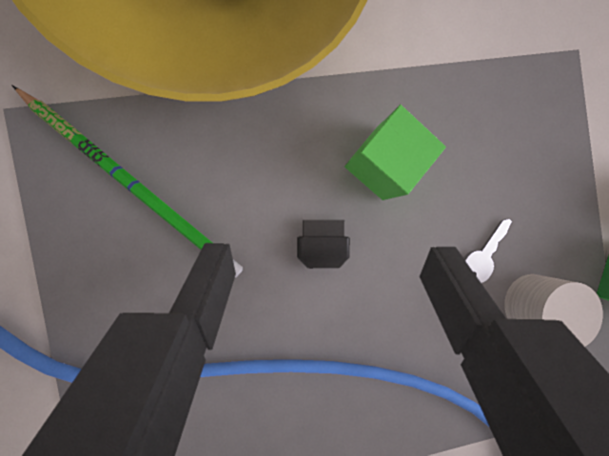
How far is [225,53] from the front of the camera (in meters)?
0.140

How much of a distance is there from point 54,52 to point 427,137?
20.0 cm

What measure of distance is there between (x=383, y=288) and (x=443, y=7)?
17.9 centimetres

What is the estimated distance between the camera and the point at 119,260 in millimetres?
140

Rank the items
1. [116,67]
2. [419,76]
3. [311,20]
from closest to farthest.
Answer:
[116,67], [311,20], [419,76]

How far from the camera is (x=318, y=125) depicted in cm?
15.1

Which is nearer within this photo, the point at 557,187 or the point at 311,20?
the point at 311,20

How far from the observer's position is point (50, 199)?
0.446ft

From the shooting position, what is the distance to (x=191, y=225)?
0.140 m

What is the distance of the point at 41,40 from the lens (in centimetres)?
13.6

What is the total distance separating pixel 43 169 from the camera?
135mm

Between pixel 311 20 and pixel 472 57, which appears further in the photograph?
pixel 472 57

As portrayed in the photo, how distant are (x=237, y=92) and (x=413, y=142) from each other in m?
0.084

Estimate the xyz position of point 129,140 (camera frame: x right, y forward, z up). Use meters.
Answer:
(-0.095, 0.140, 0.048)

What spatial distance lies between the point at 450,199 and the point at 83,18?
0.695ft

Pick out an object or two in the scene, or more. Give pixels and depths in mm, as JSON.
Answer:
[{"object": "pencil", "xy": [116, 171], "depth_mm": 133}, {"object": "block", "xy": [395, 155], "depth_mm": 123}, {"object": "cap", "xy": [556, 304], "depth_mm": 142}, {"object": "plug", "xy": [323, 244], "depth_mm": 143}, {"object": "key", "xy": [483, 256], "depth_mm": 159}]

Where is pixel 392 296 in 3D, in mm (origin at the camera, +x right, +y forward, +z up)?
(54, 157, -42)

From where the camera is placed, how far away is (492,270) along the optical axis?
0.160 metres
